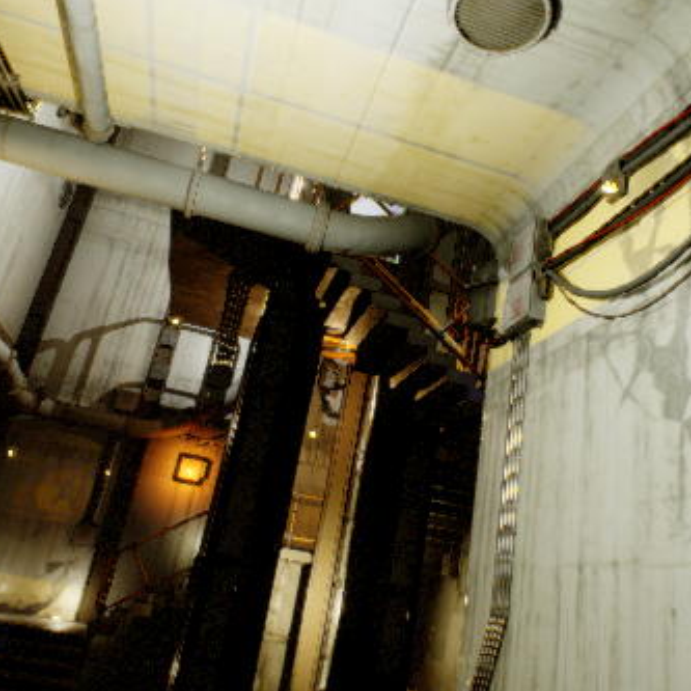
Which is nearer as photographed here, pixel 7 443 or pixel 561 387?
pixel 561 387

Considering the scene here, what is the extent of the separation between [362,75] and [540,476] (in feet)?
12.9

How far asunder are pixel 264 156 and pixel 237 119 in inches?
24.5

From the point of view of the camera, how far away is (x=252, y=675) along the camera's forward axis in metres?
11.2

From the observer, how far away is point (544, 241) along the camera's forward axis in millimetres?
6626

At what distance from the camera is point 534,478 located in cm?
586

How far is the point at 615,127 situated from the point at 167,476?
1502cm

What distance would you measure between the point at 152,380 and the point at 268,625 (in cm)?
712

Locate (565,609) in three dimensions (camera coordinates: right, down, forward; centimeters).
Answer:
(164, 195, 494)

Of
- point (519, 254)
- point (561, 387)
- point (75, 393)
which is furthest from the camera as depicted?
point (75, 393)

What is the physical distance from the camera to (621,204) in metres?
5.49

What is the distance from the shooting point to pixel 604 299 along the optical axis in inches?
213

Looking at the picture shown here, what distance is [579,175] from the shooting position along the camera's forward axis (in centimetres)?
629

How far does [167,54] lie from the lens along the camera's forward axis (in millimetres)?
6188

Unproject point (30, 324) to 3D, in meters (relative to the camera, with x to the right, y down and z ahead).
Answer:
(-8.40, -0.59, 18.14)

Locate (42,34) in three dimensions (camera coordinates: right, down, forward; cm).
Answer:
(-282, -292, 624)

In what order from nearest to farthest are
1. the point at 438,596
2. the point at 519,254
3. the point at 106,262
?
1. the point at 519,254
2. the point at 438,596
3. the point at 106,262

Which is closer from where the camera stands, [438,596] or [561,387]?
[561,387]

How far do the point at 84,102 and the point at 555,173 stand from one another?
4.78 meters

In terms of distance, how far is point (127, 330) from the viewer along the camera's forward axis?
18.7 m

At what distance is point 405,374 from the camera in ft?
38.5

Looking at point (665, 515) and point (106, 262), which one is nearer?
point (665, 515)

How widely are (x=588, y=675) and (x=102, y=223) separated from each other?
18.3 metres
